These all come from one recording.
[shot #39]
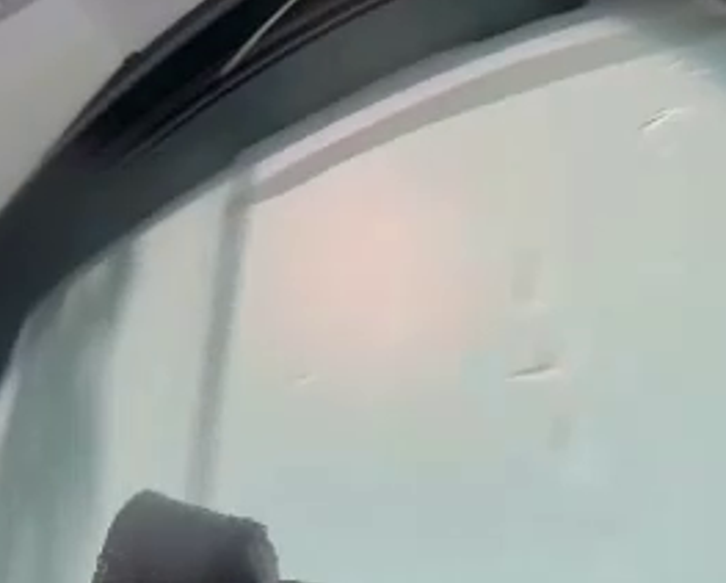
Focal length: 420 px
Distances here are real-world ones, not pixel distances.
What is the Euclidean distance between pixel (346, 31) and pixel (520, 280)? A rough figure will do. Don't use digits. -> twenty-four centimetres
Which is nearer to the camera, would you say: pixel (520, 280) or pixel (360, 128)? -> pixel (520, 280)
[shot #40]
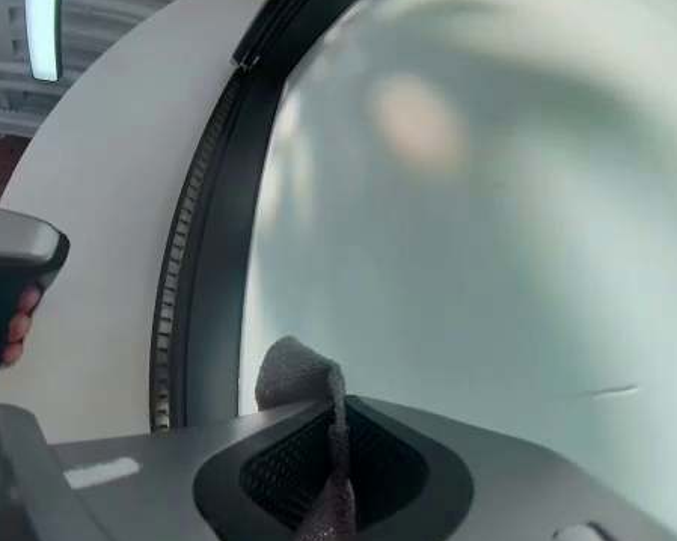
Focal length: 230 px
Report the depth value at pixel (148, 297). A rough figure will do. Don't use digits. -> twenty-five centimetres
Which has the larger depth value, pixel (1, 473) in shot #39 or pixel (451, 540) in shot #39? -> pixel (1, 473) in shot #39
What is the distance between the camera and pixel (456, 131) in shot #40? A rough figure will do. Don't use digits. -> nine centimetres
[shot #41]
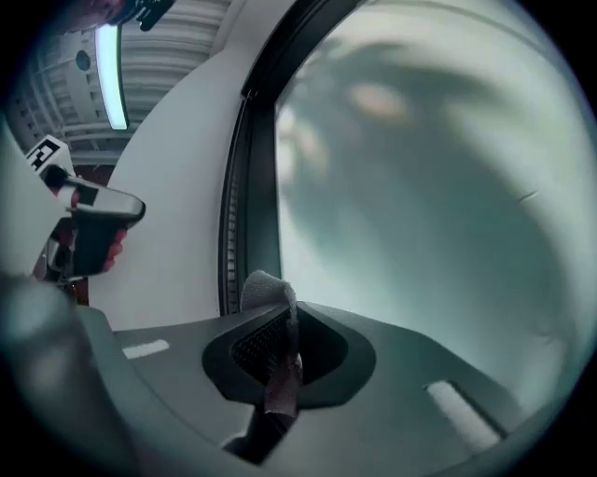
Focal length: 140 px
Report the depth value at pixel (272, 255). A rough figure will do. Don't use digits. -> twenty-three centimetres
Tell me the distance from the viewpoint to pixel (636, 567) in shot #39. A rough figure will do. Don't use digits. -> nine centimetres
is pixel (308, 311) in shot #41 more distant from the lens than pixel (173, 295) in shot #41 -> no
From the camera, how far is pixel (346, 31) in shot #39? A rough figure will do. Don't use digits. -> thirty centimetres
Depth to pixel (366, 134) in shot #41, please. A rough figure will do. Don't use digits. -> eleven centimetres
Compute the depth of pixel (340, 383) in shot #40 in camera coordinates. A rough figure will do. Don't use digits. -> ten centimetres
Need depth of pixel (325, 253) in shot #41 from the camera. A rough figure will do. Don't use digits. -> fifteen centimetres
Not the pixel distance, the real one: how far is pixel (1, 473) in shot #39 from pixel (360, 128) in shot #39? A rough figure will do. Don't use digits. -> forty-three centimetres
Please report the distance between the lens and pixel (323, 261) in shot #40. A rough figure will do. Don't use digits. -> fourteen centimetres
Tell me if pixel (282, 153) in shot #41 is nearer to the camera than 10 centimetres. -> no
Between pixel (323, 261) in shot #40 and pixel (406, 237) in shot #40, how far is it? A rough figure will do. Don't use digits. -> six centimetres
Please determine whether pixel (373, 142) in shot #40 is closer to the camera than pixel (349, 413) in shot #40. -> no
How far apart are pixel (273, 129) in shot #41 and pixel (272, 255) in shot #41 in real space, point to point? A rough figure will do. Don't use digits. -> thirty-three centimetres
